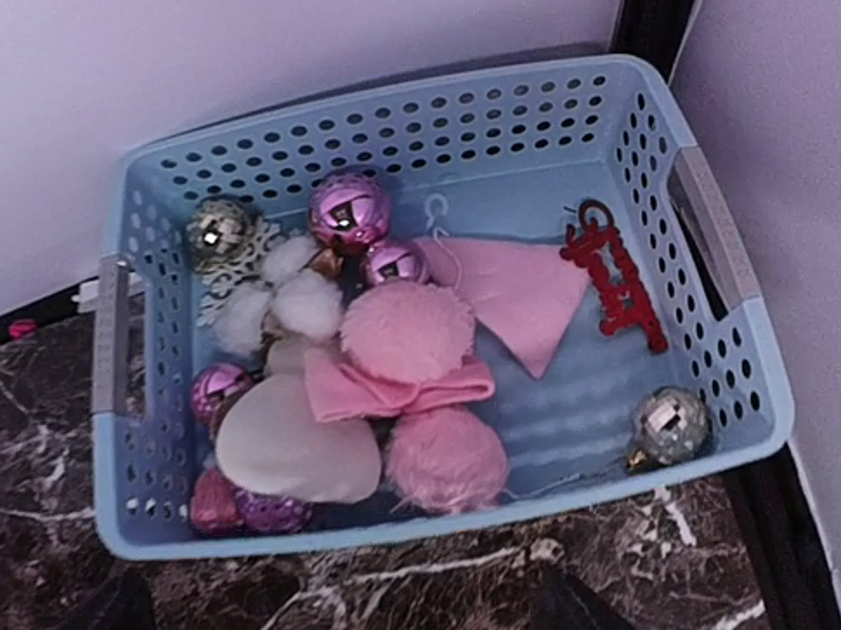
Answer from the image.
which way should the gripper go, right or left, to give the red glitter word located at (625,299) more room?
left

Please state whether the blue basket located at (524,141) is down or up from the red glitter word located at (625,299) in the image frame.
up

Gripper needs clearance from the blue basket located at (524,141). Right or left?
left

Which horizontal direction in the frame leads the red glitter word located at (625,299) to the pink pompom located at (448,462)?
left

